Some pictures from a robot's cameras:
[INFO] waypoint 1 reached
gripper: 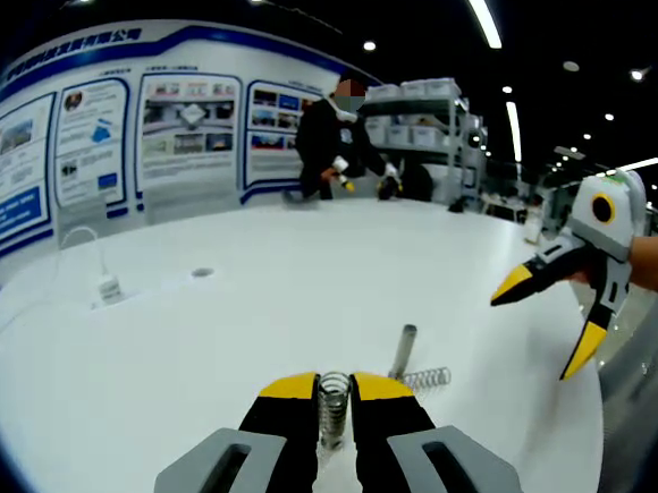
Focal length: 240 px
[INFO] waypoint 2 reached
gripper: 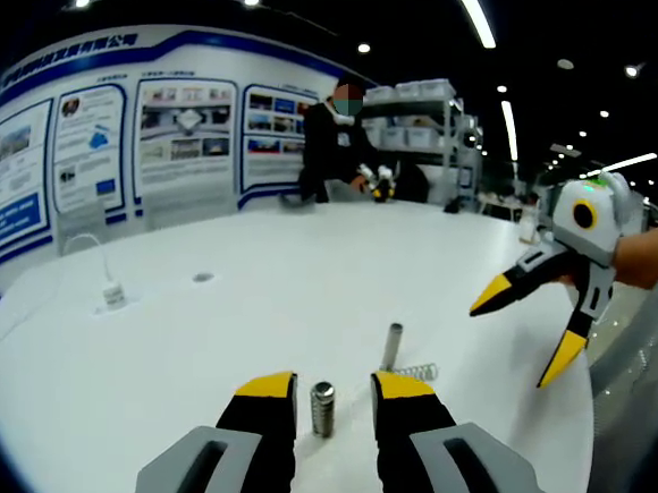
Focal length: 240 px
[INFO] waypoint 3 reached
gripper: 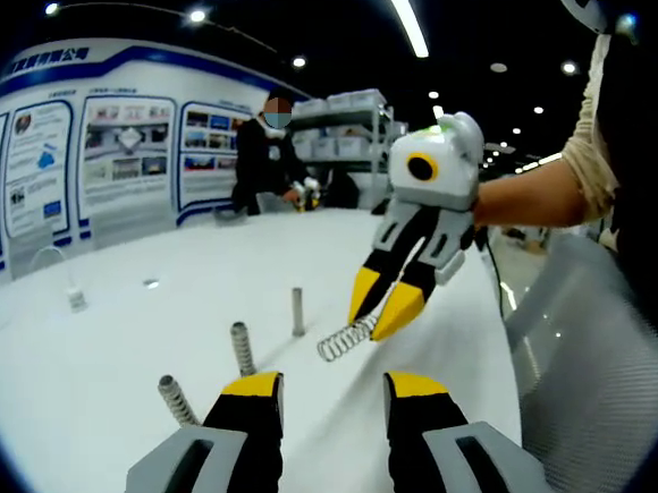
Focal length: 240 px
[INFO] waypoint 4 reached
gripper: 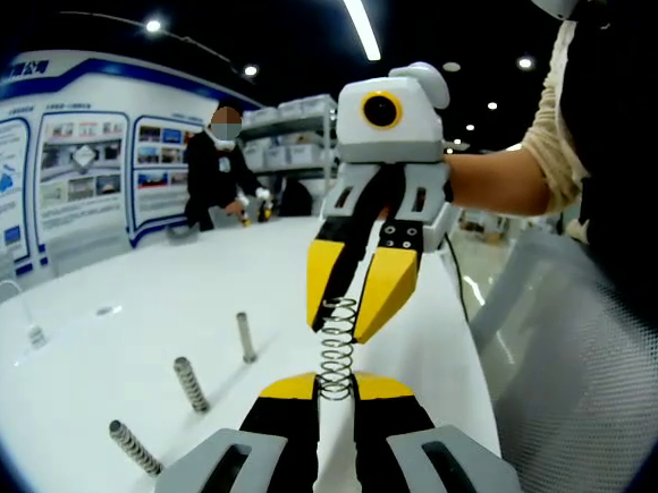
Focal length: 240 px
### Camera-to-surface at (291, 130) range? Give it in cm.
268.2

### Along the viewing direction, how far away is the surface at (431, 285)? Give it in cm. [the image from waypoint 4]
44.5

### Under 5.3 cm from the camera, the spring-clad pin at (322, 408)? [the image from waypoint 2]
no

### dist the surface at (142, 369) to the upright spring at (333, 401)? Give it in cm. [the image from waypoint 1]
19.6

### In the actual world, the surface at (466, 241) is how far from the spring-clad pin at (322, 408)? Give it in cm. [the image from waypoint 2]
72.0

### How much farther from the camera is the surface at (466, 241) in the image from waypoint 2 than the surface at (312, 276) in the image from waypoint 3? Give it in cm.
22.7

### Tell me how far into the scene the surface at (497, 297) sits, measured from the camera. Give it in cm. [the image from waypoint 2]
17.1

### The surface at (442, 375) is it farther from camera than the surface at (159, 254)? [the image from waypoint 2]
no

